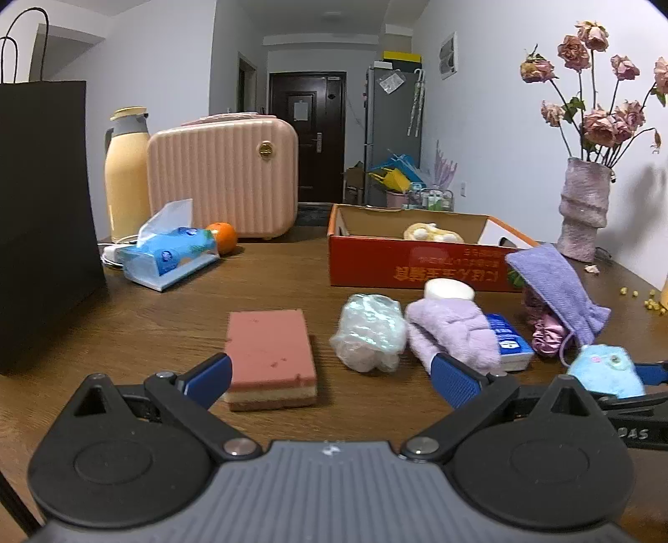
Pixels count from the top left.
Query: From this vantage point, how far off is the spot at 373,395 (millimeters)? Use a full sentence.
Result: The distance from the camera to the spot at 373,395 is 243 millimeters.
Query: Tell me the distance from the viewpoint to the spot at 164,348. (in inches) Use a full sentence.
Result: Along the camera's viewing axis, the spot at 164,348 is 11.2 inches out.
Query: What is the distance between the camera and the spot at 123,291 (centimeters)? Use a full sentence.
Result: From the viewpoint of this photo, the spot at 123,291 is 39.4 centimeters away.
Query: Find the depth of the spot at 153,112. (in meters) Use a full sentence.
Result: The spot at 153,112 appears at a camera distance of 2.300 meters.
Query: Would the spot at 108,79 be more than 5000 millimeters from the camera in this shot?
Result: No.
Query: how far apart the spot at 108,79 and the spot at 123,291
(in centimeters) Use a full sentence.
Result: Measured point to point, the spot at 108,79 and the spot at 123,291 are 334.9 centimeters apart.
